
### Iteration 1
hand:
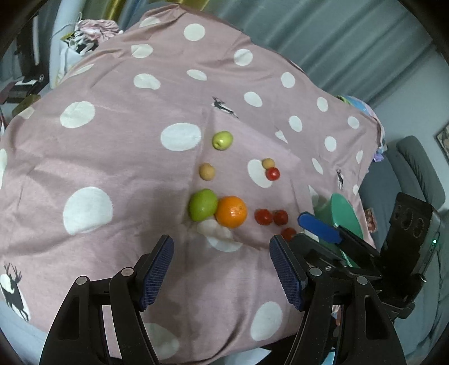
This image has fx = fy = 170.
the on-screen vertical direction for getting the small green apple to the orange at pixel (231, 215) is down
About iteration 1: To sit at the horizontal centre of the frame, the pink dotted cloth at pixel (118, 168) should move right.
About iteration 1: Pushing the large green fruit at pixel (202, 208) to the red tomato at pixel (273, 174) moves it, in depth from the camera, farther

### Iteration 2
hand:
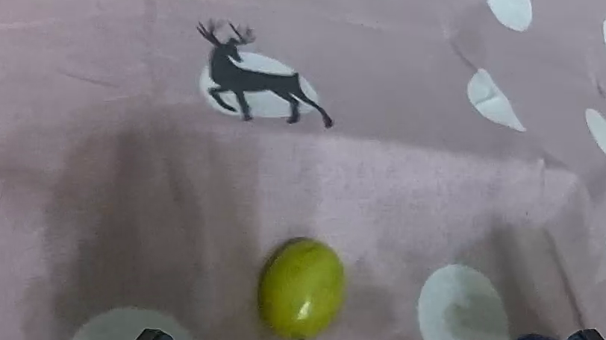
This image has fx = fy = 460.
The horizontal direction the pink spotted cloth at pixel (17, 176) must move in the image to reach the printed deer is right.
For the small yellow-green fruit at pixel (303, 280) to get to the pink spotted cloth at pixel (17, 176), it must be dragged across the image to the left.
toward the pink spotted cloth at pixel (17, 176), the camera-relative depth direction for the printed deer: closer
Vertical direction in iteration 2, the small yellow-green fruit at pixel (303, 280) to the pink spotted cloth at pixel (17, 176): up.
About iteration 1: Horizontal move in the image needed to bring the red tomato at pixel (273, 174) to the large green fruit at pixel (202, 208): left.
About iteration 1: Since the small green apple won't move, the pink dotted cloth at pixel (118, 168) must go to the right in the image to meet it.
